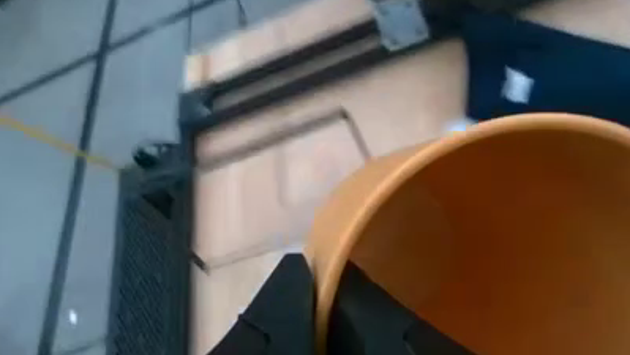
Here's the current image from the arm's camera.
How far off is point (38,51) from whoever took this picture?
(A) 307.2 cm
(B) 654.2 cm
(A) 307.2 cm

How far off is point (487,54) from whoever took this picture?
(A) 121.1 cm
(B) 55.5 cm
(B) 55.5 cm

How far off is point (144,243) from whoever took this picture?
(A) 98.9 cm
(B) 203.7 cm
(A) 98.9 cm

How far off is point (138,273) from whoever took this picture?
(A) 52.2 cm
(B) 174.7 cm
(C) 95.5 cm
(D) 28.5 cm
(C) 95.5 cm

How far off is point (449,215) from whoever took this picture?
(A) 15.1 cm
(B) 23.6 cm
(A) 15.1 cm

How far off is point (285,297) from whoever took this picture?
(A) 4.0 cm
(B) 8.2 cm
(B) 8.2 cm

